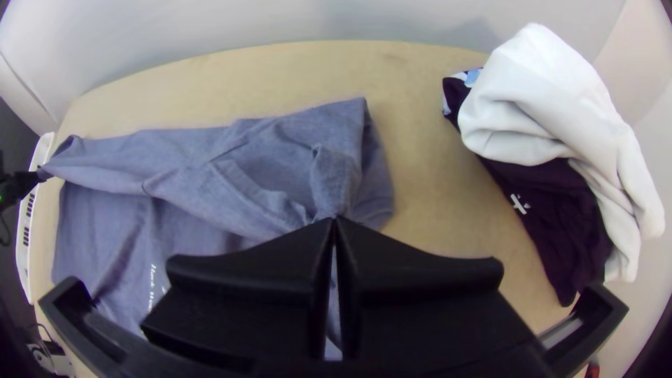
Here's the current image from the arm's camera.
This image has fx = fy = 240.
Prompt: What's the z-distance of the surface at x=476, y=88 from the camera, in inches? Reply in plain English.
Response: The surface at x=476, y=88 appears at a camera distance of 6.8in.

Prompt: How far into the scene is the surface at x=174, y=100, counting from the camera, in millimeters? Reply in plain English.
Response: Along the camera's viewing axis, the surface at x=174, y=100 is 298mm out.

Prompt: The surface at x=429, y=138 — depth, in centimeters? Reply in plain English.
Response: From the viewpoint of this photo, the surface at x=429, y=138 is 24.8cm away.

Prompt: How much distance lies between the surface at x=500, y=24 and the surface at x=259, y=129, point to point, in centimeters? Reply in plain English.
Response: The vector from the surface at x=500, y=24 to the surface at x=259, y=129 has a length of 44.7cm.

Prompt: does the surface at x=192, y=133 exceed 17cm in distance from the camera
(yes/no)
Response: yes

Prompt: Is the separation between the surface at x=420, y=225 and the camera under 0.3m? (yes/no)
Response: yes

